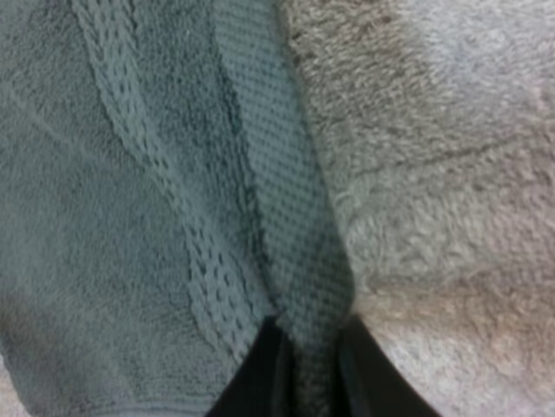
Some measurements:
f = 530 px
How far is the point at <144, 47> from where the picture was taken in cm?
13.4cm
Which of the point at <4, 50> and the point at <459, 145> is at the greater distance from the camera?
The point at <4, 50>
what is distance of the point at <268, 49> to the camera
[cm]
11.2cm
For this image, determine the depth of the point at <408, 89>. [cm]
12.9cm
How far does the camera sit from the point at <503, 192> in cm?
12.3cm
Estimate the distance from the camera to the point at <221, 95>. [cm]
11.8cm
